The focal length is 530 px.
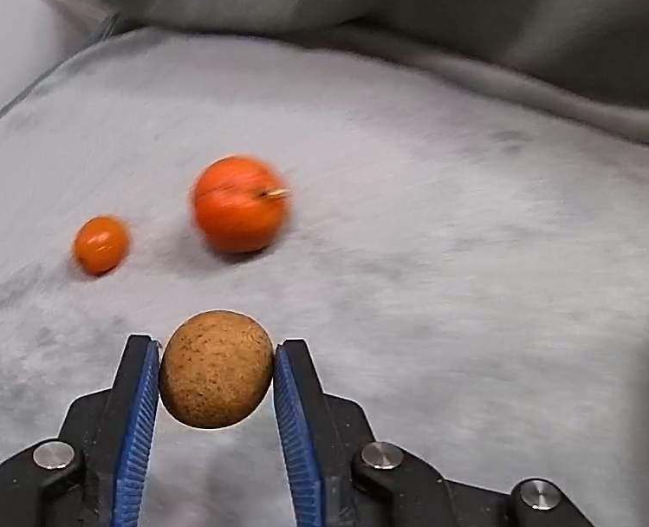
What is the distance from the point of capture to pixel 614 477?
14.8 centimetres

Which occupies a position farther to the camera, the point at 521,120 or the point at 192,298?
the point at 521,120

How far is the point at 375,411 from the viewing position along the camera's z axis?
0.581ft

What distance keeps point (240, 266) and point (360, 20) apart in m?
0.181

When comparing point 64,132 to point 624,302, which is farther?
point 64,132

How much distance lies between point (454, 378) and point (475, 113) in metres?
0.147

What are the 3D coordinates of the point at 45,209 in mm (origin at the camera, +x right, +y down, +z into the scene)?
(-153, -29, 266)

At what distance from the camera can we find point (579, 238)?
0.207 m

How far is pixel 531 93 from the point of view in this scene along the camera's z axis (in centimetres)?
26.6

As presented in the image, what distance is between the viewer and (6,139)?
0.318 m

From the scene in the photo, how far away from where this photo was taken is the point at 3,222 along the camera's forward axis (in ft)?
0.864

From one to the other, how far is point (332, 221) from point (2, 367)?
0.160 m

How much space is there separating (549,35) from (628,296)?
14.1cm

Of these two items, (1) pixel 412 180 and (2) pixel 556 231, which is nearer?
(2) pixel 556 231

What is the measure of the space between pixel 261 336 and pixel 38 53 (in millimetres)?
362

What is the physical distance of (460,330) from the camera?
192 mm

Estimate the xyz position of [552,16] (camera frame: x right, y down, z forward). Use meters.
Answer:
(0.124, -0.120, 0.237)

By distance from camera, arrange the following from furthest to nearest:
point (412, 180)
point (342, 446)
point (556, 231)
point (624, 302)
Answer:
point (412, 180)
point (556, 231)
point (624, 302)
point (342, 446)

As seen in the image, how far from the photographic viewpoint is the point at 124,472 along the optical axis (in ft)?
0.247

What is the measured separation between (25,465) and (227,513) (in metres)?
0.104

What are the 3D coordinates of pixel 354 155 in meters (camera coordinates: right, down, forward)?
(0.015, -0.052, 0.256)

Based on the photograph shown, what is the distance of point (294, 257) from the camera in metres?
0.223

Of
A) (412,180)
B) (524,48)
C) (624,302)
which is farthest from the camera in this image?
(524,48)
